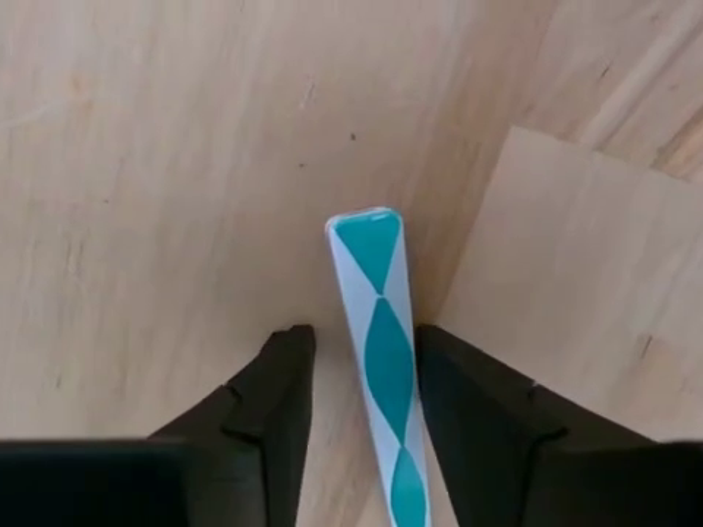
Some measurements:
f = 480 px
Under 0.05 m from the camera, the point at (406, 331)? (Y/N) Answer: N.
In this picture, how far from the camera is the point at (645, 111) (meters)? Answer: 0.095 m.
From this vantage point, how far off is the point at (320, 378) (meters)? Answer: 0.105 m.
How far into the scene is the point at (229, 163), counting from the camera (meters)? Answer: 0.092 m.
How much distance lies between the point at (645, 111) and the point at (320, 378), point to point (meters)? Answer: 0.085 m.
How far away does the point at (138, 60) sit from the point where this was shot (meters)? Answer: 0.086 m.
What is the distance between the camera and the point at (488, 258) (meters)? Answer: 0.101 m.
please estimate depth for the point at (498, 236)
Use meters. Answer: 0.100 m.
